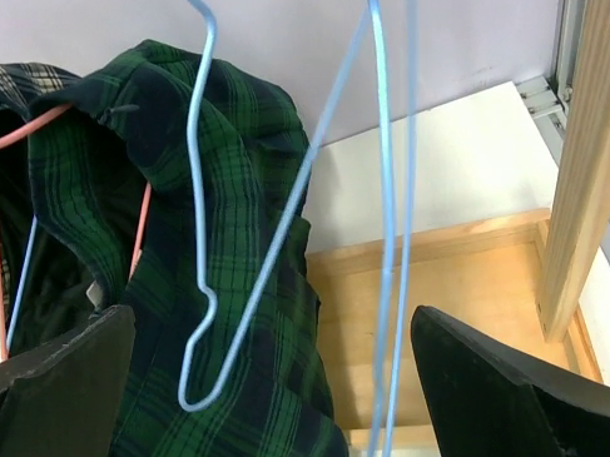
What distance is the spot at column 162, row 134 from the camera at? 32.4 cm, roughly.
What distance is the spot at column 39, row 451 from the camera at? 8.6 cm, roughly.
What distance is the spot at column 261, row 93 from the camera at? 52.4 cm, roughly.
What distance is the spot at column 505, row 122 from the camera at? 70.4 cm, roughly.
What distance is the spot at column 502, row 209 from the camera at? 63.9 cm, roughly.
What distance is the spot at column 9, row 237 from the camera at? 36.8 cm, roughly.
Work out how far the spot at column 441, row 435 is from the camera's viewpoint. Depth: 12.5 cm.
